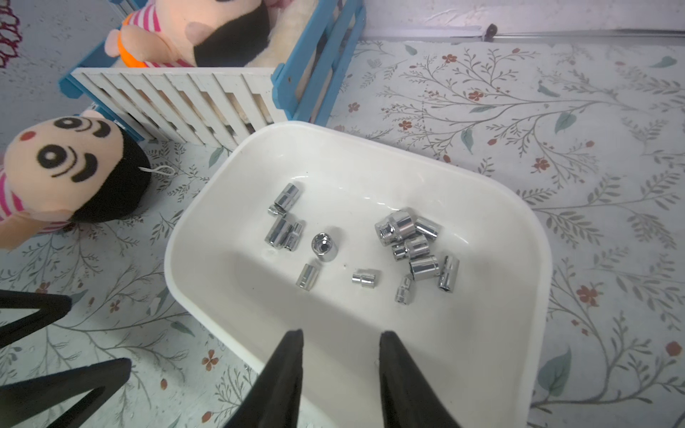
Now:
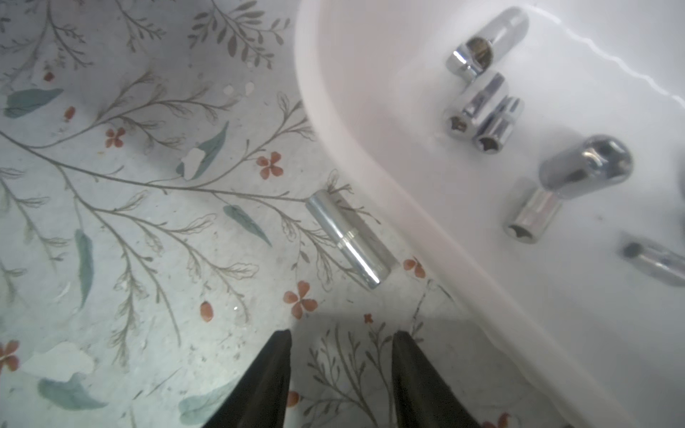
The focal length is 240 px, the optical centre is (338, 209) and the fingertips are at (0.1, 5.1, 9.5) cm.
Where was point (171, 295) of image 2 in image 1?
[145, 382]
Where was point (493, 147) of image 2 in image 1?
[291, 250]
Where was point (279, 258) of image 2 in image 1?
[198, 341]
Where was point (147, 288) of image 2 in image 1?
[133, 383]
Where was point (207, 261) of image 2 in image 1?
[163, 356]
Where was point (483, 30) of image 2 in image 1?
[277, 198]
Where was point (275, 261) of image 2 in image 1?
[197, 344]
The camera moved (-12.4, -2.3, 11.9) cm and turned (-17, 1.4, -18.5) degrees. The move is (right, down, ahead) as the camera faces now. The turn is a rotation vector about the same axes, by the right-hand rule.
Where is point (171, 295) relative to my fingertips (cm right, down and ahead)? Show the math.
In image 1: (145, 382)
Lens distortion: small, but non-square pixels can throw off triangulation
Depth by eye ≈ 11.3 cm
Right of the camera ≈ -7.9 cm
Down from the camera ≈ 3.8 cm
From the fingertips = (right, down, depth) − fingertips = (-7.9, 3.8, 11.3) − (0.1, 5.1, 9.5) = (-8.0, -1.3, 1.8) cm
If I closed now, would that point be between the fingertips? no
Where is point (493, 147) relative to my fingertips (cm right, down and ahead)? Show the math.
In image 1: (291, 250)
Lens distortion: small
Without the rotation = (291, 250) rotated by (17, -1.4, 18.5) degrees = (286, 161)
Parallax in x = 286 − 493 = -207 px
Pixels from centre = 286 − 338 = -52 px
Depth = (focal length × move right − pixels from centre × move ahead) ÷ parallax = (240 × (-12.4) − (-52) × 11.9) ÷ (-207) = (-2976 − (-618.8)) ÷ (-207) = -2357.2 ÷ (-207) = 11.4 cm
Right of the camera = (x − centre x) × depth ÷ focal length = (493 − 338) × 11.4 ÷ 240 = 7.4 cm
Down from the camera = (y − centre y) × depth ÷ focal length = (147 − 209) × 11.4 ÷ 240 = -2.9 cm
From the fingertips = (right, down, depth) − fingertips = (7.4, -2.9, 11.4) − (0.1, 5.1, 9.5) = (7.3, -8.0, 1.9) cm
If I closed now, would that point be between the fingertips? no
